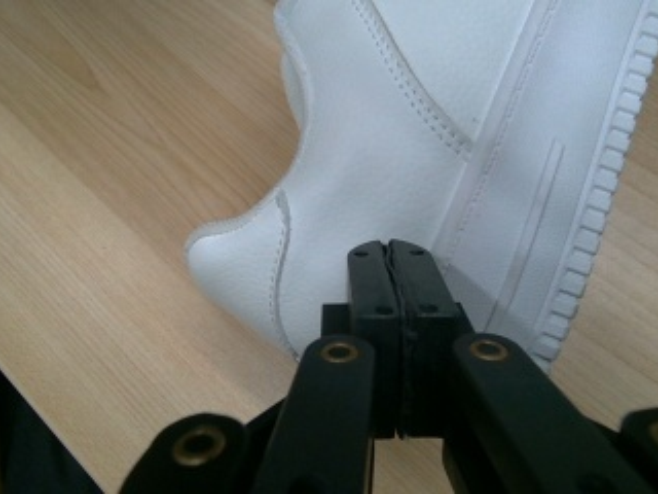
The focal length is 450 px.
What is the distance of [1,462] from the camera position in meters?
0.26

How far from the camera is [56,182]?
0.22 m

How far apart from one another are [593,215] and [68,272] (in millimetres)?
209

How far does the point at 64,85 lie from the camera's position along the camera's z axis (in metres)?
0.23

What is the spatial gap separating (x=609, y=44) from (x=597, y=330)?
118 mm

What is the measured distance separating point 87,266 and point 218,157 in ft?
0.25

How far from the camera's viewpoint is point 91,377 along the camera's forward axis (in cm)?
19.4

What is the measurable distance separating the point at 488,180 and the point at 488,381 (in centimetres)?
5.7

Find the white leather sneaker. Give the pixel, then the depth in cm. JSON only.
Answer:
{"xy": [406, 132], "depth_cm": 11.5}

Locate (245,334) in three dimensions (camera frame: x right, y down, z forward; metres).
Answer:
(-0.035, 0.037, 0.190)

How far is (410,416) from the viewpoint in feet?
0.26

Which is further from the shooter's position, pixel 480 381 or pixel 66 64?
pixel 66 64

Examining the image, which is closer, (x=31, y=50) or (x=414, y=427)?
(x=414, y=427)

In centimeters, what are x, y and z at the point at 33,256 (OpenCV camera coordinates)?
(-13.6, 0.4, 21.1)

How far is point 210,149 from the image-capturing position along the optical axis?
0.702 feet

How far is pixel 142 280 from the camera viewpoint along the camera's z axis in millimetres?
202

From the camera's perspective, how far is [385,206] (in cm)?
12.0

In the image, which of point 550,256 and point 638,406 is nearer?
point 550,256
